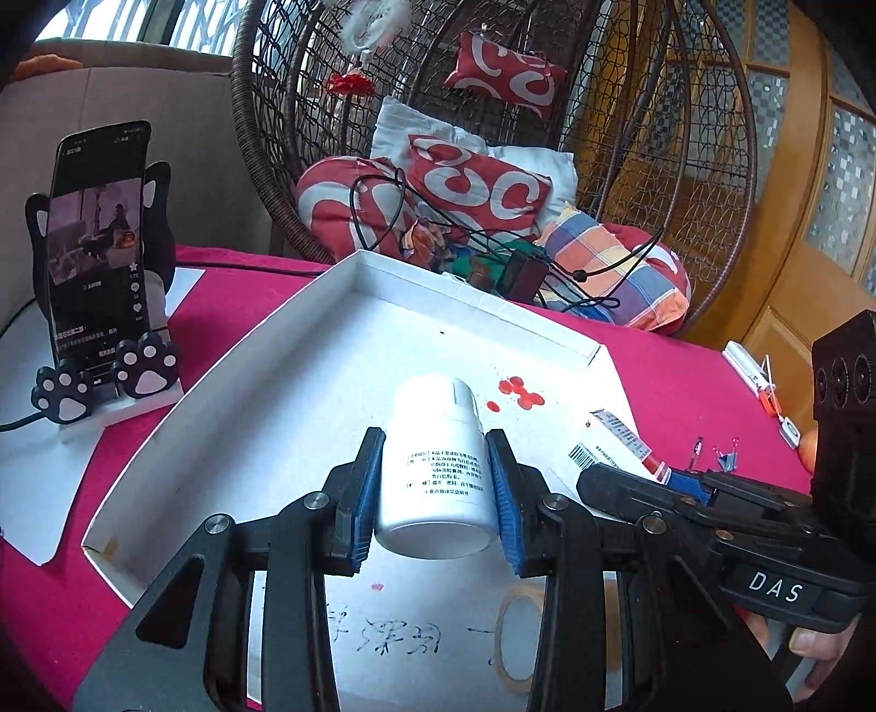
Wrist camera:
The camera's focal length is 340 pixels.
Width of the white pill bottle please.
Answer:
about 32 mm
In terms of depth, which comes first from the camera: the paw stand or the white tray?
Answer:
the paw stand
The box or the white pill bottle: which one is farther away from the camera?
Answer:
the box
